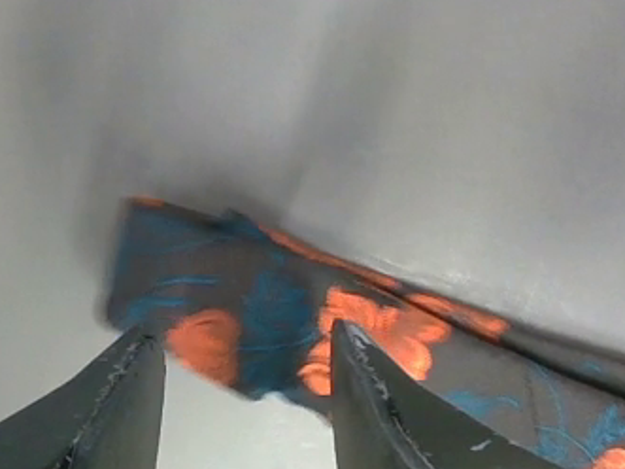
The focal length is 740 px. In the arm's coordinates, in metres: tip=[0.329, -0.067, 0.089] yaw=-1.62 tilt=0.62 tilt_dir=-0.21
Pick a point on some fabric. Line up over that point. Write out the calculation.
Fabric: at (242, 299)
Where the gripper would land: (218, 251)
Error right in the image ~ 0.007 m
Error up in the image ~ -0.013 m
Image right, in the arm's axes = (cos(yaw), sin(yaw)) = (cos(-1.62), sin(-1.62)) = (-0.049, -0.999)
Image up, in the arm's axes = (-sin(yaw), cos(yaw)) = (0.999, -0.049)
Move = error right * image right + error up * image up = 0.007 * (-0.049, -0.999) + (-0.013) * (0.999, -0.049) = (-0.013, -0.006) m
Goal = tip + move = (0.329, -0.067) + (-0.013, -0.006) = (0.316, -0.073) m
Distance to move = sqrt((-0.013)**2 + (-0.006)**2) = 0.014 m
Already lined up (within 0.02 m)? 0.014 < 0.02, so yes
